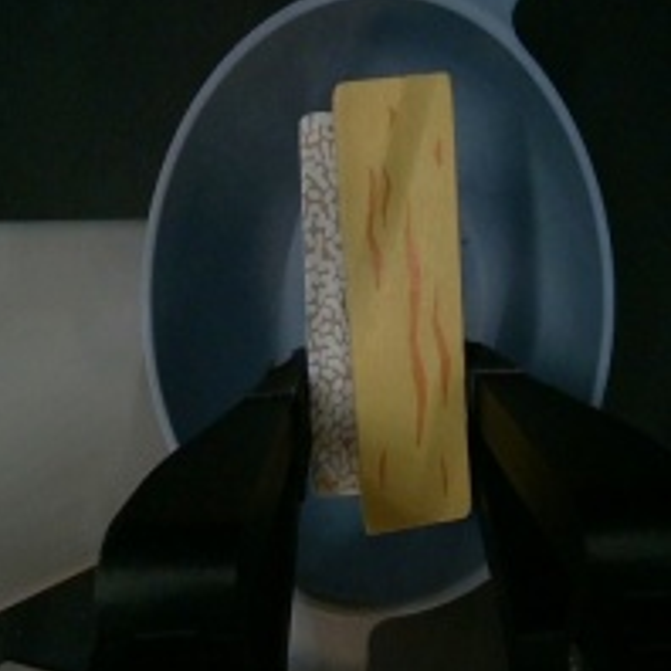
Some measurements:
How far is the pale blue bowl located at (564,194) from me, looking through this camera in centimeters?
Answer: Approx. 13.6 cm.
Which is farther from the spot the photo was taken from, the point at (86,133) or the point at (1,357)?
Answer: The point at (86,133).
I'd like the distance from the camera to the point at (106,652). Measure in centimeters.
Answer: Approx. 7.3 cm.
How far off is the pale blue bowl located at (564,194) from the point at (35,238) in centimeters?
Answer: Approx. 14.0 cm.
